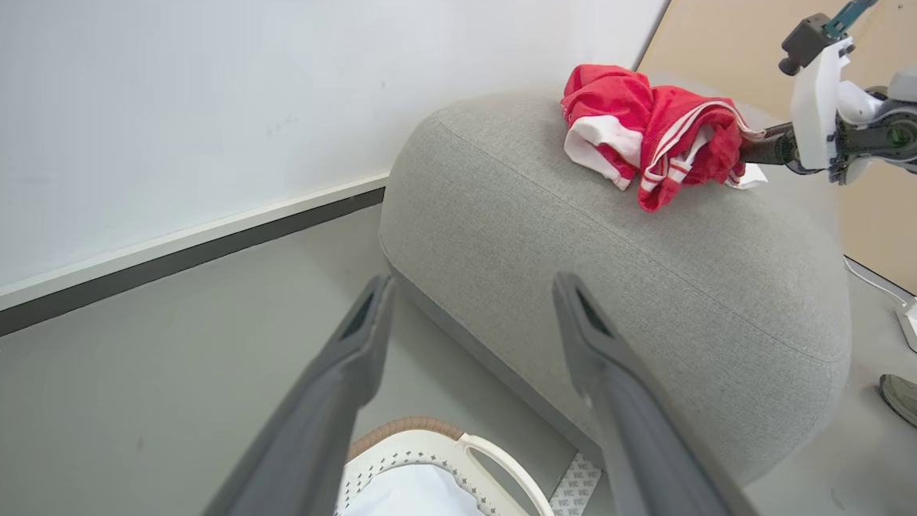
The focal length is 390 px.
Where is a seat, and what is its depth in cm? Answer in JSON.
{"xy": [633, 269], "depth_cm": 37.6}
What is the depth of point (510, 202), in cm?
42.8
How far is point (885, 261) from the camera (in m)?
1.278
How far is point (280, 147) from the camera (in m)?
0.604
